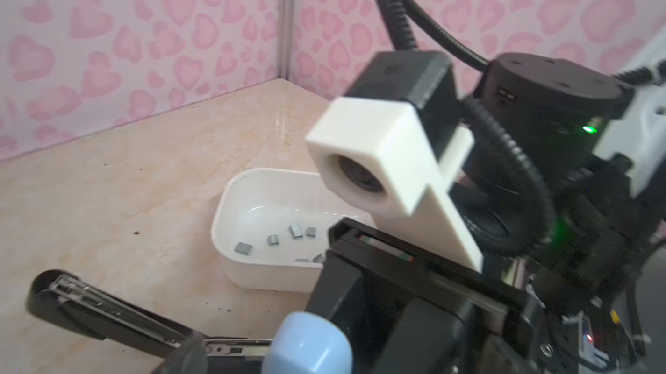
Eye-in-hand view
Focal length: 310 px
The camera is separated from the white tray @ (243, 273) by 0.35m.
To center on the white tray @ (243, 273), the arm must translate left.
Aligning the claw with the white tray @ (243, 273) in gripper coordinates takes 0.10m to the left and 0.16m down.
